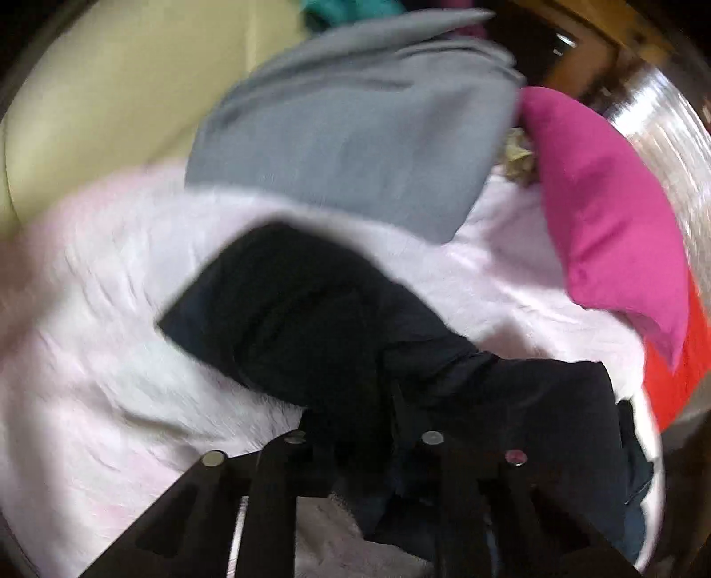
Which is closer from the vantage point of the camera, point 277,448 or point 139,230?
point 277,448

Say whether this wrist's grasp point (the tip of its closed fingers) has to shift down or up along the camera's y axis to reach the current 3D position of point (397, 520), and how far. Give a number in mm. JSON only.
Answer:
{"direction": "down", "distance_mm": 57}

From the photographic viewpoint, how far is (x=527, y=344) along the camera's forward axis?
19.7 centimetres

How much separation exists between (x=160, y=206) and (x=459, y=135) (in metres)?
0.253

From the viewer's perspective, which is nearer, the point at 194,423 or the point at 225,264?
the point at 194,423

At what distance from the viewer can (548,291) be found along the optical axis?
0.245 meters

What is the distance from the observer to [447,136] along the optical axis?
200 millimetres

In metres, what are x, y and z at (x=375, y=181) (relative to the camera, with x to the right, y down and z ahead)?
(0.012, -0.100, 0.194)

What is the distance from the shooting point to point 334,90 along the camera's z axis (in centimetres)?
16.7

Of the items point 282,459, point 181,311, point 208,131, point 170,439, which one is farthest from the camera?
point 208,131

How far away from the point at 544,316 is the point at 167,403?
318 mm

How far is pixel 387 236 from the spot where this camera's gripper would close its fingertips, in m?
0.115

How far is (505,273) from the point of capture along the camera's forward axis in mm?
242

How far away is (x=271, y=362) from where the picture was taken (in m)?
0.117

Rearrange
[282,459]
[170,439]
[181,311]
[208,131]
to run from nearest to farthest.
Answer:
[282,459]
[170,439]
[181,311]
[208,131]

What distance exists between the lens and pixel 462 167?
20.9 centimetres

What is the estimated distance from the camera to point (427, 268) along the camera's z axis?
0.635 ft

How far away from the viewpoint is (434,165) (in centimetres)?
20.2

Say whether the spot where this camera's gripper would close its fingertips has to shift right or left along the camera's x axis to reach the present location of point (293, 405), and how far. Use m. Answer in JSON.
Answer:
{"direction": "left", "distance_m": 0.030}

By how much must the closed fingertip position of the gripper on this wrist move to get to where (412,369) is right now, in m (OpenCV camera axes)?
(0.025, -0.007, 0.004)

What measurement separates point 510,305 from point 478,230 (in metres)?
0.085

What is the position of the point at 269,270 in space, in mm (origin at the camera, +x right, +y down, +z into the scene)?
(-46, -21, 134)

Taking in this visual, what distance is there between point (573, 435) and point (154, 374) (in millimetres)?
220

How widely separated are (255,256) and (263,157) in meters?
0.089

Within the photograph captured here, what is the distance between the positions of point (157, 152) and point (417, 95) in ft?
0.766

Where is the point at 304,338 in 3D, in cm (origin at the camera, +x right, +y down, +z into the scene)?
(-2.5, 1.2, 12.2)

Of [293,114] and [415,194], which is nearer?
[293,114]
